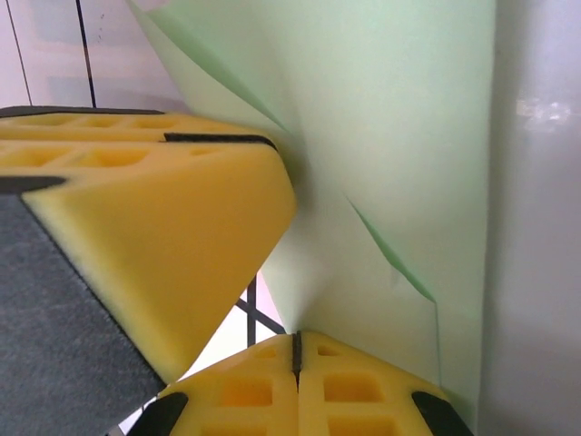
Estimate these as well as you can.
Input: In a straight line, how far is the green sheet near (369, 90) from the fingertips? I need it in m. Format: JSON
Output: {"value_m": 0.066}
